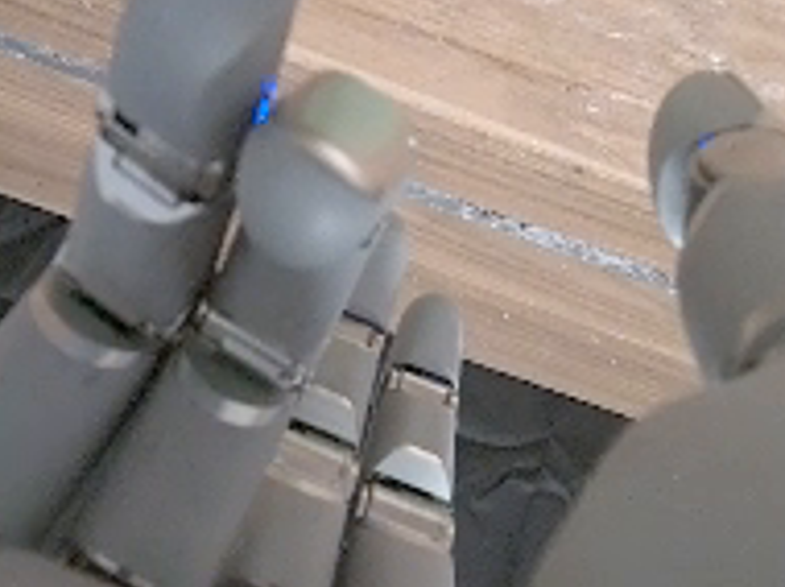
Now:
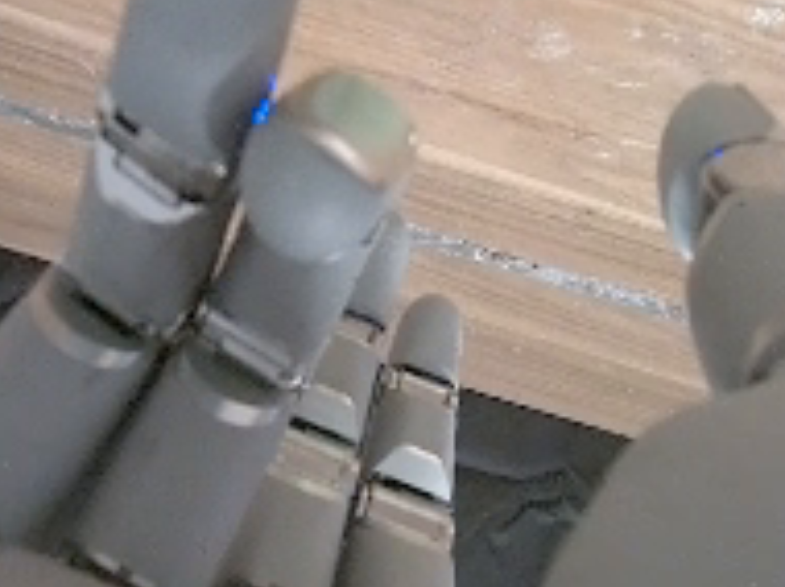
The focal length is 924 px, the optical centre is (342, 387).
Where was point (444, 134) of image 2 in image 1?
[437, 82]
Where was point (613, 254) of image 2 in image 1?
[602, 216]
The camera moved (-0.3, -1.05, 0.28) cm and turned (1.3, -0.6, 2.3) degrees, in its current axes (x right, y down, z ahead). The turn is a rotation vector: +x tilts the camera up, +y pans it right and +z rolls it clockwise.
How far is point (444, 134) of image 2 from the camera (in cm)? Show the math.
Match in image 1: (437, 82)
Lens distortion: small, but non-square pixels can throw off triangulation
Estimated depth: about 30.7 cm
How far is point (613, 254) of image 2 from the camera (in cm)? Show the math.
Match in image 1: (602, 216)
Lens distortion: small, but non-square pixels can throw off triangulation
Estimated depth: about 36.2 cm
